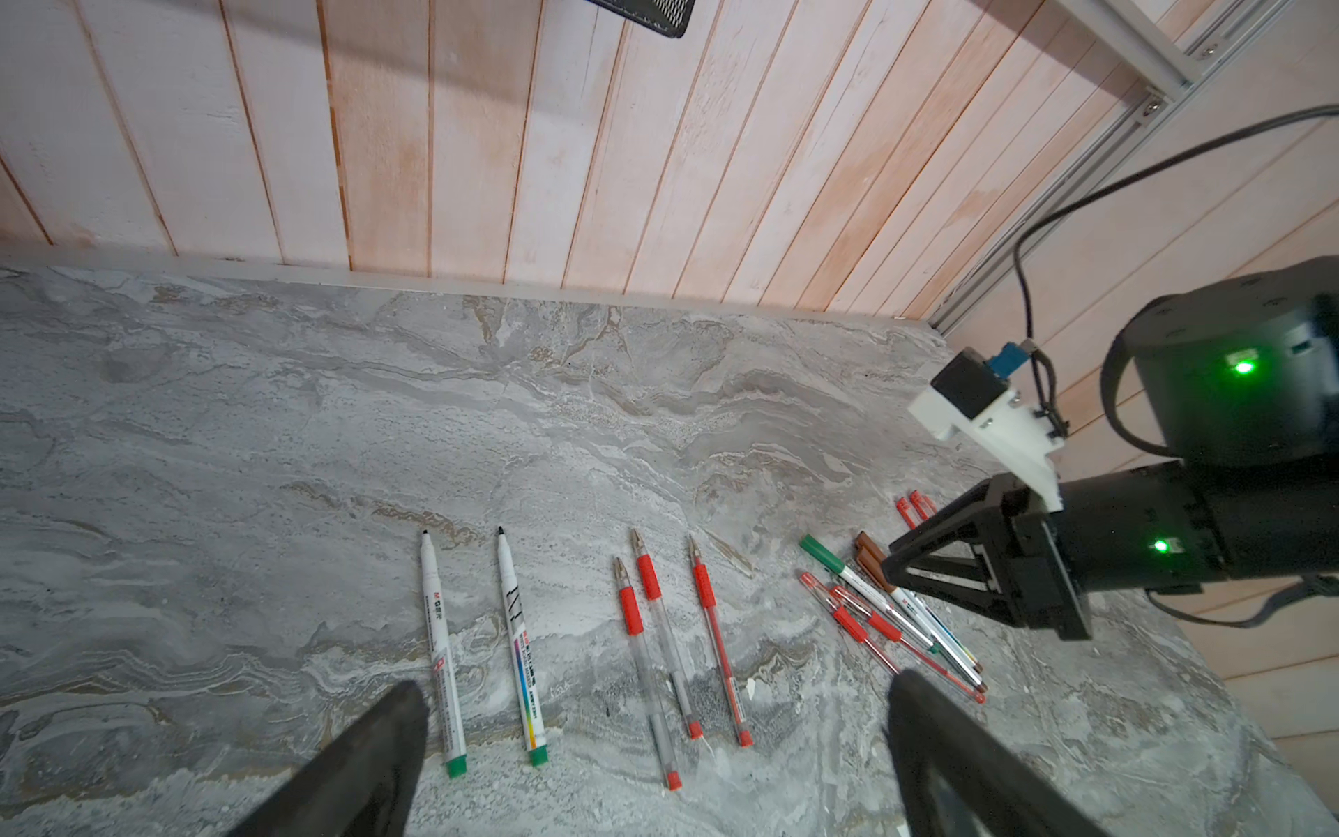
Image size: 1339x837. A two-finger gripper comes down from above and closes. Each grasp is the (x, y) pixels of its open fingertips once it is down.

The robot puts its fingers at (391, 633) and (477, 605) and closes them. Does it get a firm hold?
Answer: Yes

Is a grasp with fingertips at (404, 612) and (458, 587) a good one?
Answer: Yes

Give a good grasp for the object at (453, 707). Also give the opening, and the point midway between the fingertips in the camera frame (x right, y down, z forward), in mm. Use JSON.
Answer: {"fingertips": [[407, 651], [469, 632]], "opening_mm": 34, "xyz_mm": [-127, 115, 276]}

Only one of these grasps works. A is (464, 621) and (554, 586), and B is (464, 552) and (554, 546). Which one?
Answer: A

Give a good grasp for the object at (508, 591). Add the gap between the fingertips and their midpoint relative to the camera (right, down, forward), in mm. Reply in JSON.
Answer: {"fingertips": [[488, 641], [544, 626]], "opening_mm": 34, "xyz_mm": [-86, 118, 293]}

